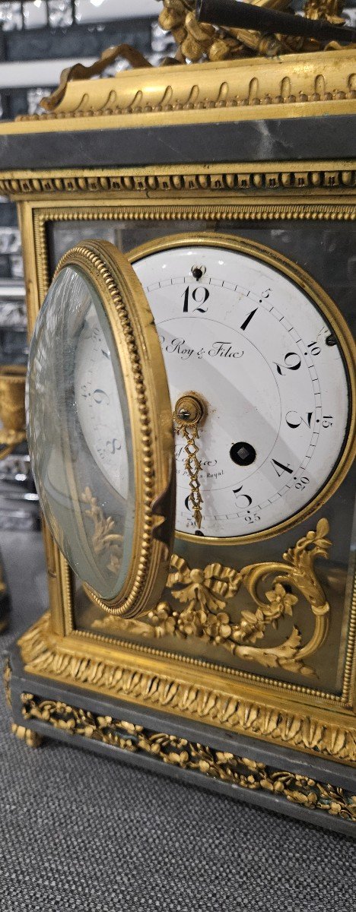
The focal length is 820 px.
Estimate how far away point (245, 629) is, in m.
0.36
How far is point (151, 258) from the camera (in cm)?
32.9
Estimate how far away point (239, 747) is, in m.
0.35
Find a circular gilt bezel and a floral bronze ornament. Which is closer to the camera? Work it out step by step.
Circular gilt bezel: pixel (141, 421), depth ≈ 26.0 cm
Floral bronze ornament: pixel (250, 625), depth ≈ 35.4 cm
Depths: 26.0 < 35.4
Answer: circular gilt bezel
